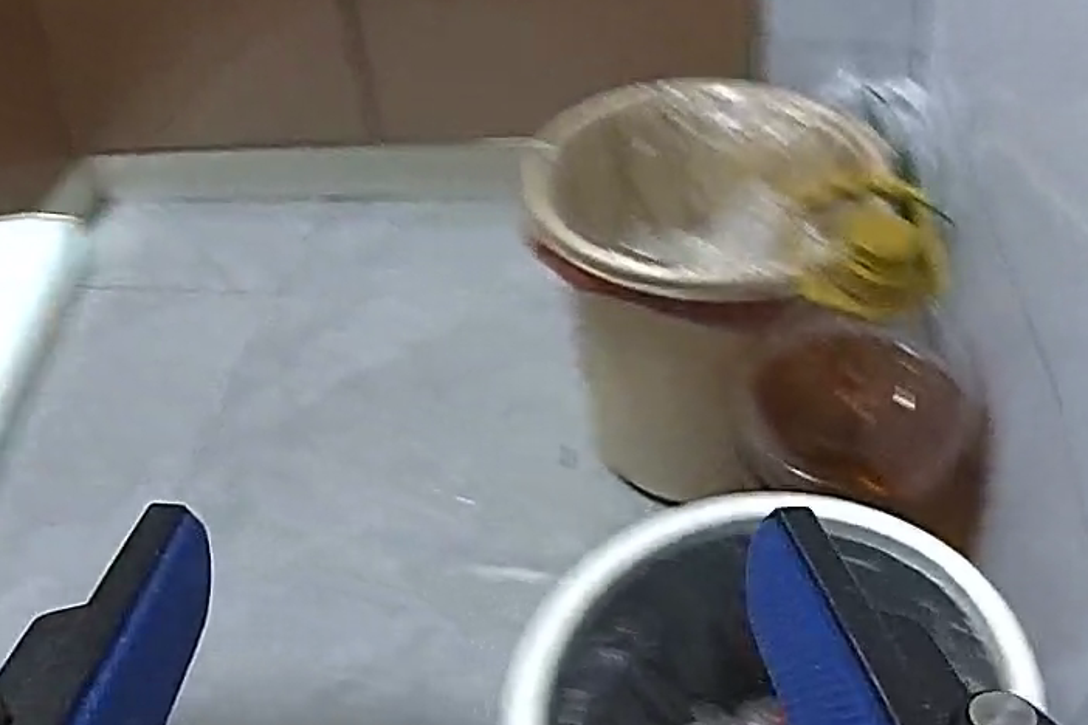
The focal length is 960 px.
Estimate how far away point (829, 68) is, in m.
0.801
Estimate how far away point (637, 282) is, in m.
0.613
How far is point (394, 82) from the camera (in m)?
1.106
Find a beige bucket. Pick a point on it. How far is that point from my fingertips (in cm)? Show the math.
Where the fingertips would meet: at (487, 541), depth ≈ 12.9 cm
Beige bucket: at (653, 189), depth ≈ 80.2 cm
Forward = object depth - fingertip depth = 80.2 - 12.9 = 67.3 cm
Right of the fingertips ≈ 14.6 cm
Down from the fingertips ≈ -11.1 cm
Straight-line distance = √(forward² + right² + down²) = √(67.3² + 14.6² + (-11.1)²) = 69.8 cm
